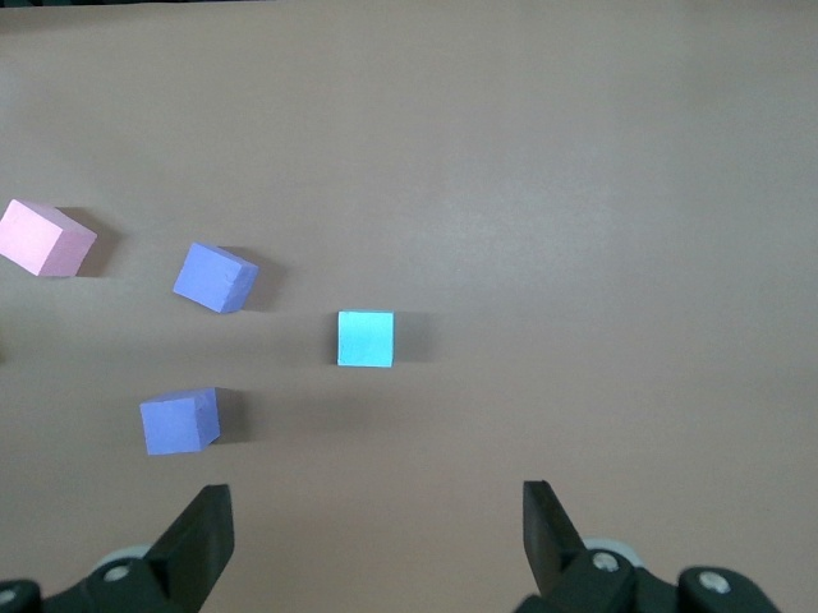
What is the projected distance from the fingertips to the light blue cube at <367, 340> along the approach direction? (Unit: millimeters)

372 mm

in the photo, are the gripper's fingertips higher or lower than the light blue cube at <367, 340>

Lower

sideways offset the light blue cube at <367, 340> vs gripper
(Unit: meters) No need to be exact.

Left by 0.03 m

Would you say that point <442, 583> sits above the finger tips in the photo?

No

